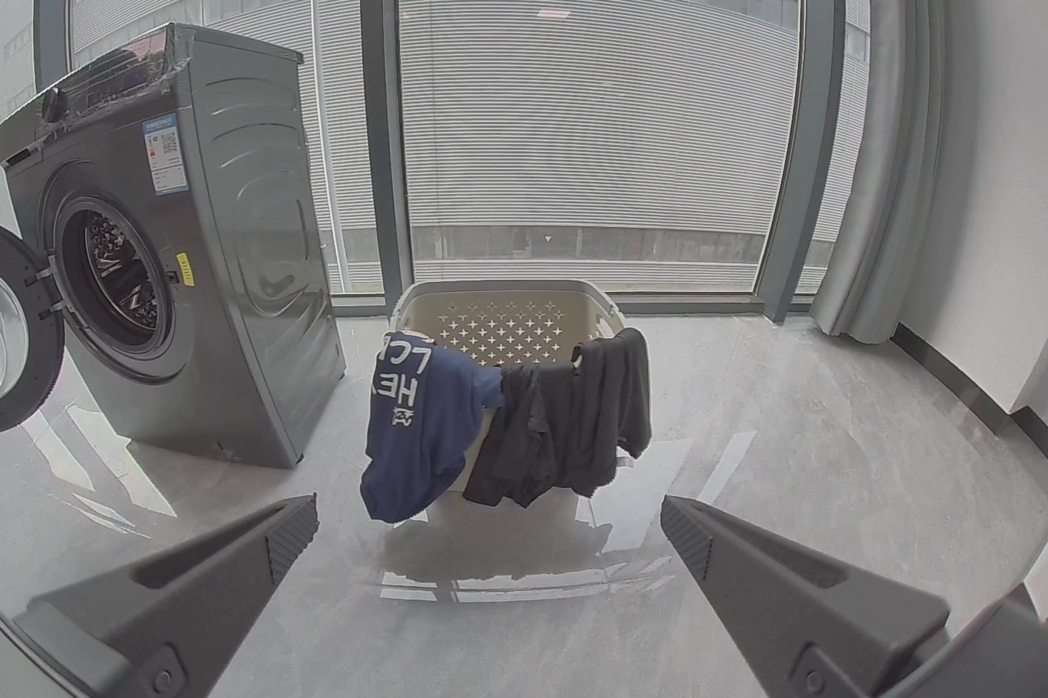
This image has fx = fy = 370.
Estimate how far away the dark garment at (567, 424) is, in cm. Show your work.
Actual size ≈ 27.8 cm
Opposite edges: (479, 451), (649, 399)
Size in pixels = sqrt((649 - 479)^2 + (451 - 399)^2) = 178 px
Depth = focal length * actual size / size in pixels = 370 * 27.8 / 178 = 57.8 cm
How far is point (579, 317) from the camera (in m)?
0.753
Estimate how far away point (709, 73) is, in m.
1.005
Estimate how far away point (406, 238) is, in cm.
126.9
